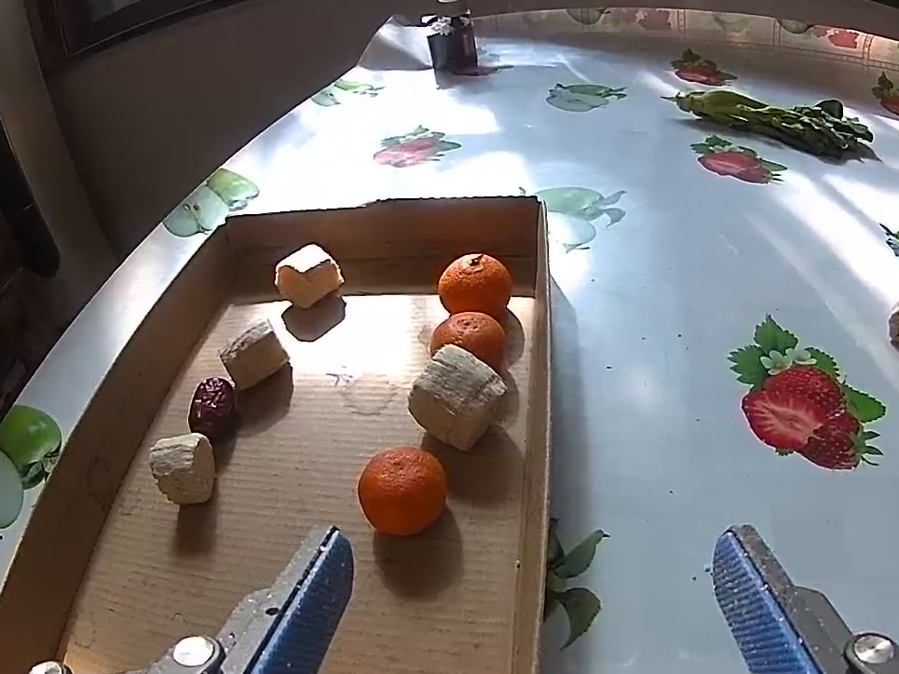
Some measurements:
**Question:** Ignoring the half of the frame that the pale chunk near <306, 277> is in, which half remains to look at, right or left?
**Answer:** right

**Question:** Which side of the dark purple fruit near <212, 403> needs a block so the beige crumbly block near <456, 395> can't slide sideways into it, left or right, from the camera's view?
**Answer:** right

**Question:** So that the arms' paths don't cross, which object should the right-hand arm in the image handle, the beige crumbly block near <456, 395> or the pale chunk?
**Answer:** the beige crumbly block

